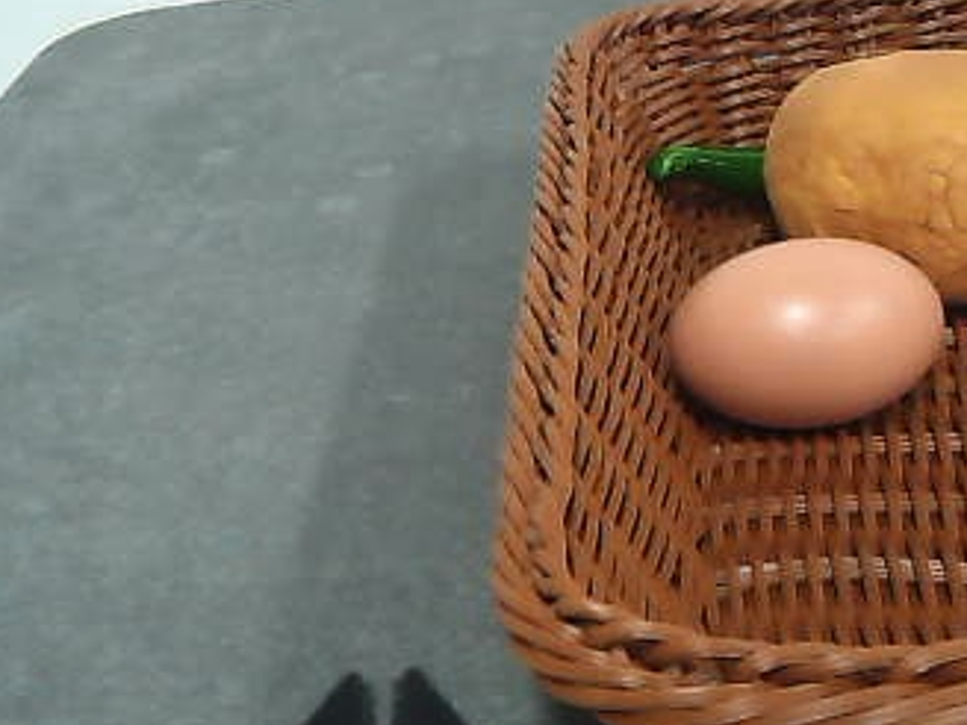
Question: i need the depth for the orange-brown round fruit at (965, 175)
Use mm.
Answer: 308 millimeters

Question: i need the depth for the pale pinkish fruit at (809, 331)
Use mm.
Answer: 292 millimeters

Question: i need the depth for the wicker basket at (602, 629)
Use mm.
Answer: 205 millimeters

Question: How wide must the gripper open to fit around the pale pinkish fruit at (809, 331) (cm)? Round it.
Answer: 6 centimeters

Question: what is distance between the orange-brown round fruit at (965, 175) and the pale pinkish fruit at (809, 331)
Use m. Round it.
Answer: 0.06 meters

